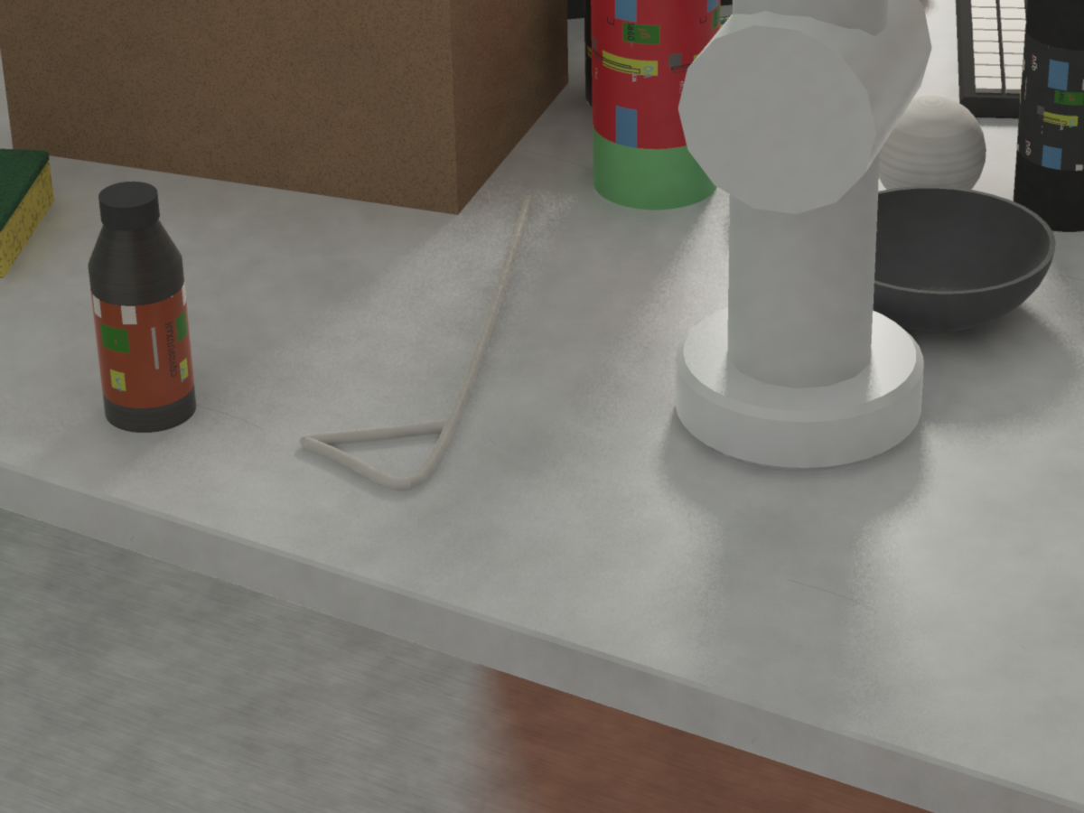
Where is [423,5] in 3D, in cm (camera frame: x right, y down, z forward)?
(-6.8, -23.0, 164.2)

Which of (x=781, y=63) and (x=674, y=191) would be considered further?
(x=674, y=191)

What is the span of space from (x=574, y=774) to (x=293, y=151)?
101.9cm

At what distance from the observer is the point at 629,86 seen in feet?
5.471

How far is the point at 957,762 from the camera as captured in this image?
1.241m

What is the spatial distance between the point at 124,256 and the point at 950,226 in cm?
48.1

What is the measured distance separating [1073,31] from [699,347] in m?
0.305

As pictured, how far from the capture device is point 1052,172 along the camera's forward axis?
165.3cm

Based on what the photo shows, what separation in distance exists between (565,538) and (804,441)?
0.135 meters

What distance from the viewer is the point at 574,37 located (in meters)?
1.929

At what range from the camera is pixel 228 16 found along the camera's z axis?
1.691 meters

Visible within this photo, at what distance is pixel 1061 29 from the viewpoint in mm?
1607

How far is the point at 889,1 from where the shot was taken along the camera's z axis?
4.578 ft

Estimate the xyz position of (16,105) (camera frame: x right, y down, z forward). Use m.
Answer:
(-0.327, -0.187, 1.776)

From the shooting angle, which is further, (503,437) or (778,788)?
(778,788)

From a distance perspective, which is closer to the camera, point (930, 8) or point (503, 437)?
point (503, 437)

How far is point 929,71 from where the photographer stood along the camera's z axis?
1.868 meters
